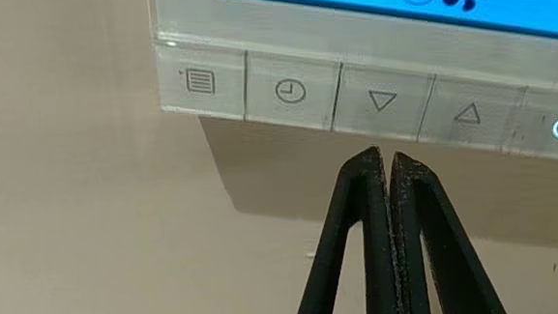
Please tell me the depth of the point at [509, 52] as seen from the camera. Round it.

4 inches.

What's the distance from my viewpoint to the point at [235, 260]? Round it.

7 inches.

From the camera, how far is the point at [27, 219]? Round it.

7 inches.

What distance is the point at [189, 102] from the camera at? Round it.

5 inches.

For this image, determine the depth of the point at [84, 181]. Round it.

6 inches.

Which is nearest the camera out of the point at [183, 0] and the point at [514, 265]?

The point at [183, 0].

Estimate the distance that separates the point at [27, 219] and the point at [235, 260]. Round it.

2 inches.

